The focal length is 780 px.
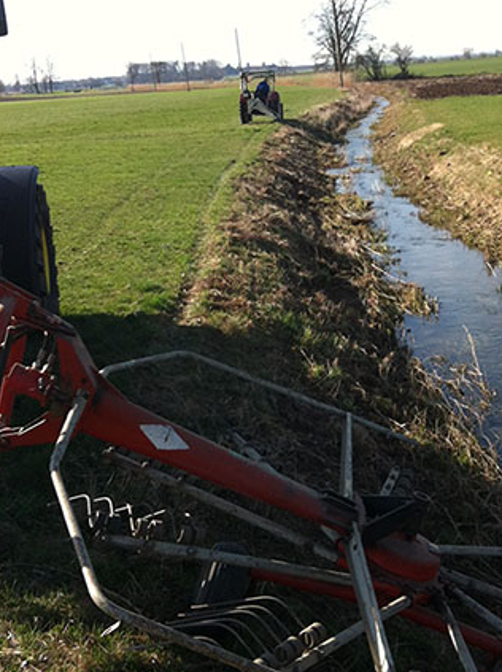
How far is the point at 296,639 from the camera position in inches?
144

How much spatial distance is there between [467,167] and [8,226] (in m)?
14.8

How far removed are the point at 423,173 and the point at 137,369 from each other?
16820 mm

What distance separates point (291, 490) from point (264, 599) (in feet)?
2.49

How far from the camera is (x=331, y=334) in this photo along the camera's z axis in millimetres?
9363

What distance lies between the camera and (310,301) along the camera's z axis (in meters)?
10.6

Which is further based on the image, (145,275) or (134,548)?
(145,275)

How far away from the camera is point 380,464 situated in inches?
262

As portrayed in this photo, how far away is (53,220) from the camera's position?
15496 millimetres

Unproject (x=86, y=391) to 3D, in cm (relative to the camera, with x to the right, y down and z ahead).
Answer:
(-82, 27, 403)

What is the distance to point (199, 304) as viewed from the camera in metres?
9.43

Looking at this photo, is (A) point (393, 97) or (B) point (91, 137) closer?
(B) point (91, 137)

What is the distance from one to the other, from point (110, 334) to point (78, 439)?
2.42m

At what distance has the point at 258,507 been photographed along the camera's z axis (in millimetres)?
5725

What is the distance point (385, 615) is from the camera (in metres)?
3.71

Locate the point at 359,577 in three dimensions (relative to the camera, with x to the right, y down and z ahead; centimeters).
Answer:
(50, 110, 365)

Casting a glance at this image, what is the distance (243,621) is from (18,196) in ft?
17.7

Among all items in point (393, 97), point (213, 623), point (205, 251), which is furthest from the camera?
point (393, 97)

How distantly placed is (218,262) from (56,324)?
7194 millimetres

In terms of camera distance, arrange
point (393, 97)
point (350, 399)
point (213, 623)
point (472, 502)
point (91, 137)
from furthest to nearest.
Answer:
point (393, 97) > point (91, 137) > point (350, 399) > point (472, 502) > point (213, 623)

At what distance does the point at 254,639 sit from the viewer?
4.11 metres

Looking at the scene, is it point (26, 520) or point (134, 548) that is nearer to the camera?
point (134, 548)

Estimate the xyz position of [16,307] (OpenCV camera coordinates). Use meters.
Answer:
(-1.12, -0.14, 3.83)
